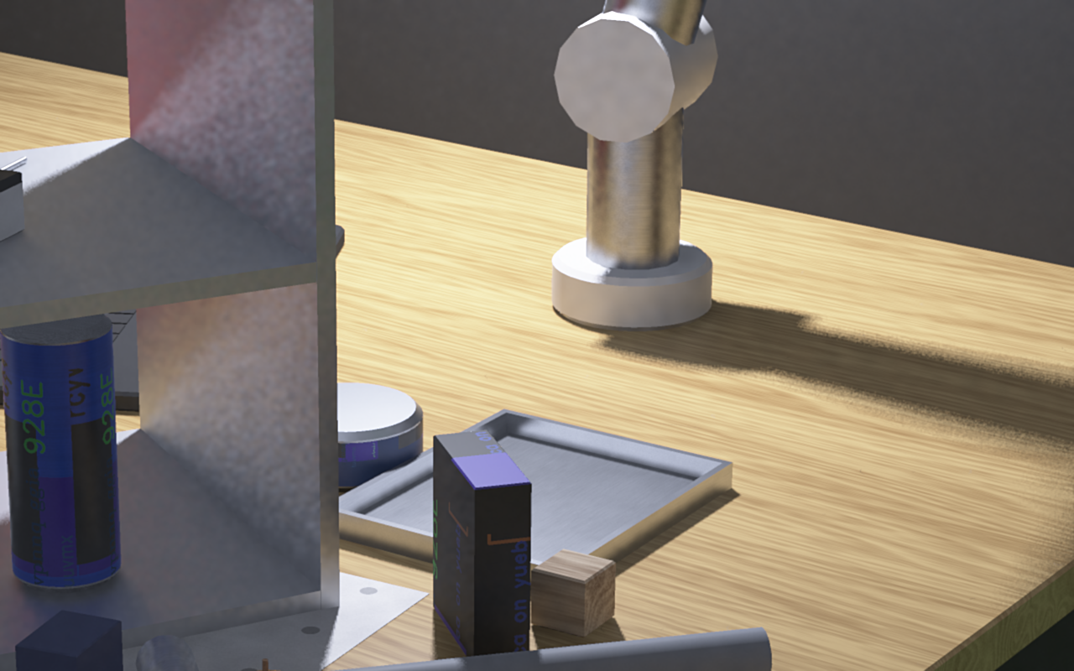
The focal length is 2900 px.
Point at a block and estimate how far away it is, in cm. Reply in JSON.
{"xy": [573, 593], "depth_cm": 138.9}
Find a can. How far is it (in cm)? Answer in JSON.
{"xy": [61, 453], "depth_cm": 138.3}
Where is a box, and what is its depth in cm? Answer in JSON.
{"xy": [481, 543], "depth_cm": 134.1}
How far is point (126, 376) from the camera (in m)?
1.700
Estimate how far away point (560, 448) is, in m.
1.623
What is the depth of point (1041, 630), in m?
1.469
